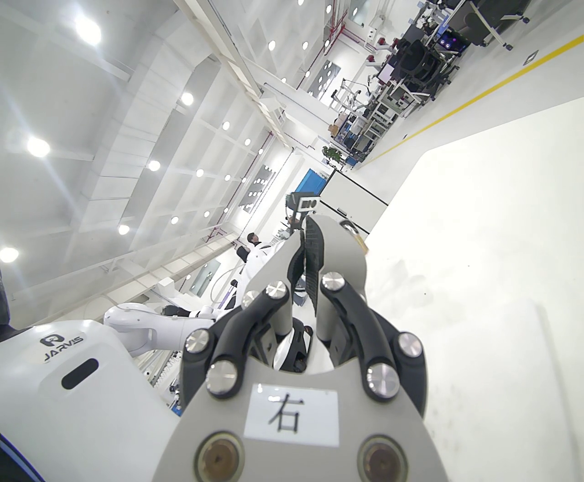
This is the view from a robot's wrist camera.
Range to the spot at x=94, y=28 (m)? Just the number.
1.792
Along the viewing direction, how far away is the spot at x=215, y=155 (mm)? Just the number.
4888
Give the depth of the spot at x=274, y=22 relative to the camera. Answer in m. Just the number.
3.763
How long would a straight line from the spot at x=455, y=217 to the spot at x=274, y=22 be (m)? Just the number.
5.153
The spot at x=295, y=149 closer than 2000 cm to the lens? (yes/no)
yes
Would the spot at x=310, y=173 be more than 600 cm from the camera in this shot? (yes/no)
no
